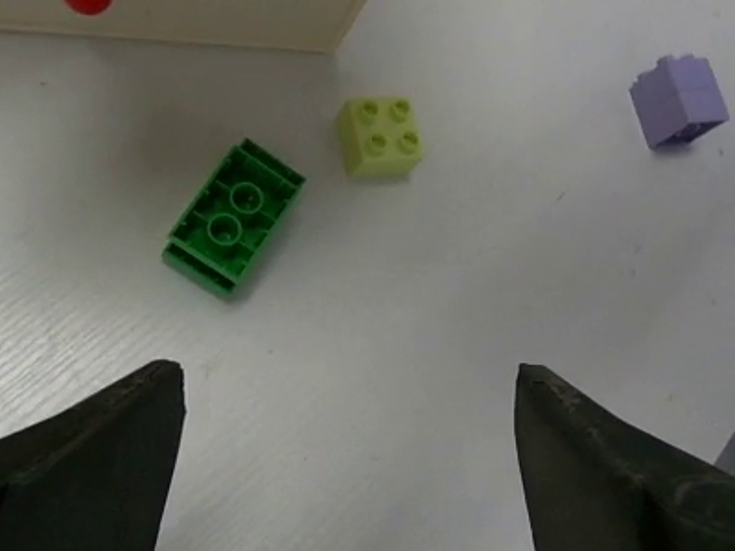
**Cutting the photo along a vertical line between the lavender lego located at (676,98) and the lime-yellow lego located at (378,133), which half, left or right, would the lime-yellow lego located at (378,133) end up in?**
left

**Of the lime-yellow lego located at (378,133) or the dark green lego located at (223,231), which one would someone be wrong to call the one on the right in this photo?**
the dark green lego

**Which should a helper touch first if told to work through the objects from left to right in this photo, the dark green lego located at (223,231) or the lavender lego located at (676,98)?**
the dark green lego

